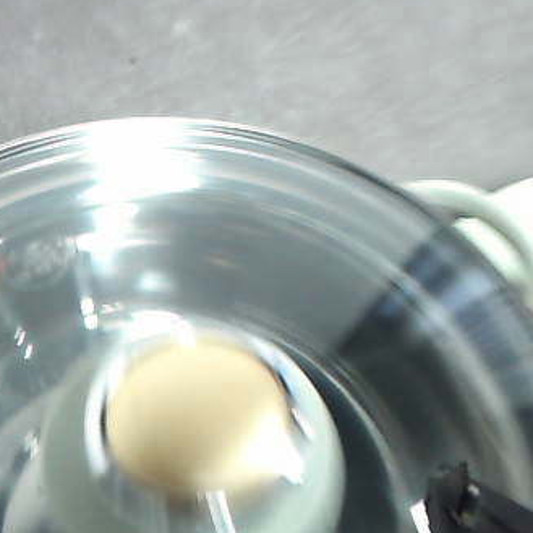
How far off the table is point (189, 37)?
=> roughly 0.0 centimeters
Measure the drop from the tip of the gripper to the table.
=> roughly 20.6 centimeters
